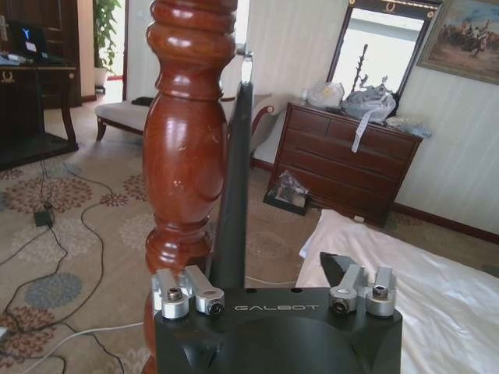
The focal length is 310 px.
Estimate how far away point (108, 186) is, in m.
2.533
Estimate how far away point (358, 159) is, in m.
2.745
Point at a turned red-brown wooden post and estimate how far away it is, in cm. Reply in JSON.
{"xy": [191, 40], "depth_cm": 22.9}
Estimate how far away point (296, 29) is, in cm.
296.6
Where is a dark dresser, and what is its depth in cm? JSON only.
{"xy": [347, 182], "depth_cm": 285.2}
